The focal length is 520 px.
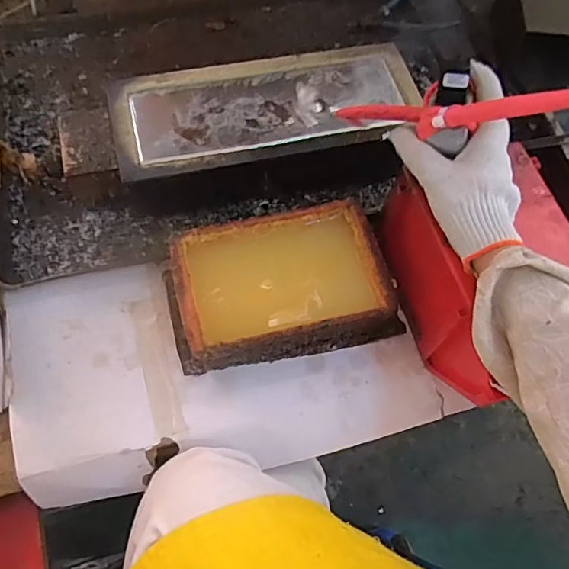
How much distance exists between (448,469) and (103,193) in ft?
3.422

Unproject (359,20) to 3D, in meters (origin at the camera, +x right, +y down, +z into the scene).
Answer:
(0.110, -0.387, 0.760)

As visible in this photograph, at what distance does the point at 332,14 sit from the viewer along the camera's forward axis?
0.764 m

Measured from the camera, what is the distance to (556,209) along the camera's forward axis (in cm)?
48.9

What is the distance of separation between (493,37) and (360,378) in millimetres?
593

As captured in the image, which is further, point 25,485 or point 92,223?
point 92,223

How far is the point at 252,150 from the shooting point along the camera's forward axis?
0.539 metres

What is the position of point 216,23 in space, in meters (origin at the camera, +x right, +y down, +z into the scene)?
(-0.096, -0.369, 0.729)

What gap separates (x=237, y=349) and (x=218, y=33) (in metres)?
0.487

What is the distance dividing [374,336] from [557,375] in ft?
0.673

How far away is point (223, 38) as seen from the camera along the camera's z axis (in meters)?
0.722

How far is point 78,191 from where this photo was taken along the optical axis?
570 millimetres

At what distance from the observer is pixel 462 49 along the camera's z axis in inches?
30.69

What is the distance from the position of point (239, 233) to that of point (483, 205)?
0.232m

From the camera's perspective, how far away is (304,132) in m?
0.553

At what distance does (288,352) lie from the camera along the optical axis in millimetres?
520

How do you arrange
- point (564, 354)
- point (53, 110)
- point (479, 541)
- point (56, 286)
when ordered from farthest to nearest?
point (479, 541) → point (53, 110) → point (56, 286) → point (564, 354)

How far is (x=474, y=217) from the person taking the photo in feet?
1.375

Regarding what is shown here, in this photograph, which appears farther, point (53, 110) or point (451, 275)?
point (53, 110)

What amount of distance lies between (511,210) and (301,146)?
0.220m

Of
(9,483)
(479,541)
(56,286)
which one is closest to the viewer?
(9,483)

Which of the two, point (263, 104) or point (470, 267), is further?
point (263, 104)

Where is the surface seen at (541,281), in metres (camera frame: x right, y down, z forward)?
(0.190, -0.003, 0.383)
